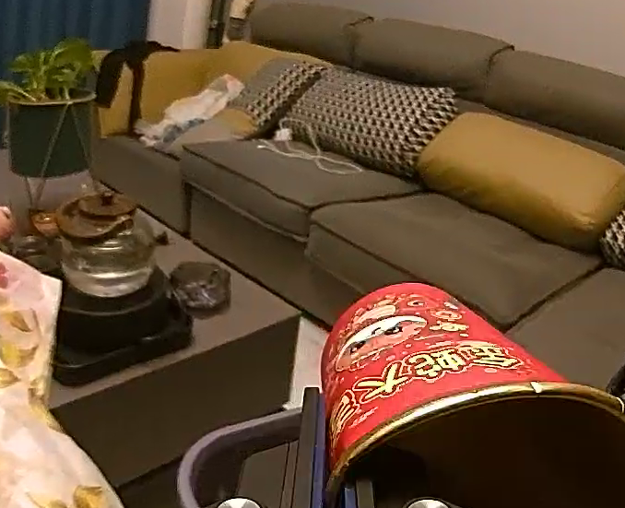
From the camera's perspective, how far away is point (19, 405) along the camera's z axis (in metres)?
0.26

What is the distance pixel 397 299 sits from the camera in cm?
15.0

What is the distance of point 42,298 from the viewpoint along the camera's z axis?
16.55 inches

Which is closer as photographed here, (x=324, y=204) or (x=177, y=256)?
(x=177, y=256)

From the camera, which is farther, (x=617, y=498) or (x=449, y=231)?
(x=449, y=231)

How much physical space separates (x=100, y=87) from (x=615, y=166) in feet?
6.83

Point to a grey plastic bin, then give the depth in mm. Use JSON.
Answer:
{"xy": [212, 455], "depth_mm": 257}

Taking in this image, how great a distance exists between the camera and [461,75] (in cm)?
191.8

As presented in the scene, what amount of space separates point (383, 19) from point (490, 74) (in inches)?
25.10

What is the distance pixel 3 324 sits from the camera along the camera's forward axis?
35.2cm

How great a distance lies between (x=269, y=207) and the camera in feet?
5.24

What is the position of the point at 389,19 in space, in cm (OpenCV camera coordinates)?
(32.0, -99.8, 222.6)

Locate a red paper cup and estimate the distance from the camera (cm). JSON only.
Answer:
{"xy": [433, 382], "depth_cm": 9.6}

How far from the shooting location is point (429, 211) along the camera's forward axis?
155.9 centimetres

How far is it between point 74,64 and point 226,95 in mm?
1303

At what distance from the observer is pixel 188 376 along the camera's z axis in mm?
791

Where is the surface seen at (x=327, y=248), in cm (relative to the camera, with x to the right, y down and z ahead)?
(3.9, -1.5, 146.1)

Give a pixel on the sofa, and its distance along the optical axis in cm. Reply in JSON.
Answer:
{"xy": [441, 242], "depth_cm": 137.0}

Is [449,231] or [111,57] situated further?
[111,57]

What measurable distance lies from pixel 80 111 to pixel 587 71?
155.6 centimetres
